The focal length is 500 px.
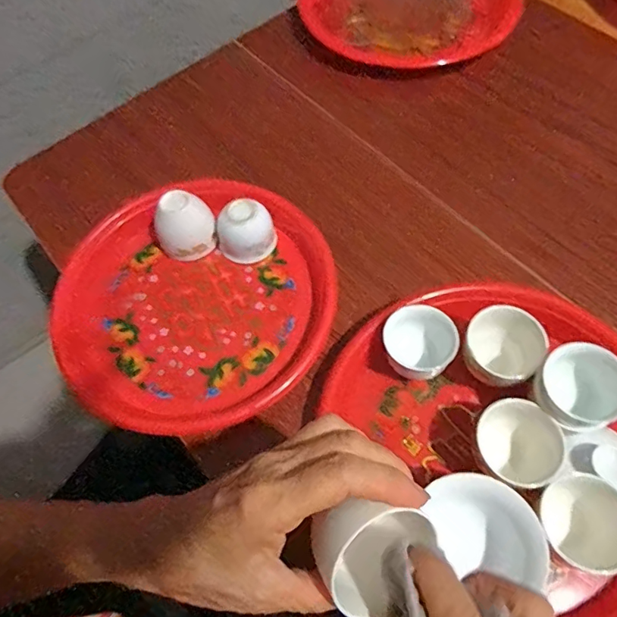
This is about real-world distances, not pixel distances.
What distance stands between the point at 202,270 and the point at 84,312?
0.356 ft

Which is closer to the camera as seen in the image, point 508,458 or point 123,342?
point 508,458

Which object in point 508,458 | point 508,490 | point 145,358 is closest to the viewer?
point 508,490

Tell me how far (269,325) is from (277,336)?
1.4 cm

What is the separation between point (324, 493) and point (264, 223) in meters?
0.283

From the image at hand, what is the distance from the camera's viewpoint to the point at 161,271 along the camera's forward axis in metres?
0.468

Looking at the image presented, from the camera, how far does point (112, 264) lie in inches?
18.38

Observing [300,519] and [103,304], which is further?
[103,304]

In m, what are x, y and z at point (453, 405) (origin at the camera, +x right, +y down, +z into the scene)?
(0.114, 0.076, 0.395)

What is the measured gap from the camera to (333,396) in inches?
15.18

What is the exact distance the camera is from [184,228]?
44.8 cm

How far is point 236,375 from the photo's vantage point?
41.7 cm

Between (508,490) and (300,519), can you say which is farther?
(508,490)

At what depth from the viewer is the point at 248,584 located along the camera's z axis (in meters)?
0.231

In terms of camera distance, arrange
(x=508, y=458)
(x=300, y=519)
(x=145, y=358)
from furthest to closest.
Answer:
1. (x=145, y=358)
2. (x=508, y=458)
3. (x=300, y=519)

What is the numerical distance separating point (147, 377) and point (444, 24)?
508mm

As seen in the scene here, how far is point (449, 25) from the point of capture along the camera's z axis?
580 millimetres

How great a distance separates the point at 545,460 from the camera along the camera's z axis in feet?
1.168

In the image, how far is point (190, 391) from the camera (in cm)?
41.3

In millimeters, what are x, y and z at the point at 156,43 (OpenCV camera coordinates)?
(-238, -414, 786)

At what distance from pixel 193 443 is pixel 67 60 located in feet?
2.056

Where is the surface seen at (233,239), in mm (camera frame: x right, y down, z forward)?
(-65, -60, 440)

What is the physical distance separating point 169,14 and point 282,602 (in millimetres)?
817
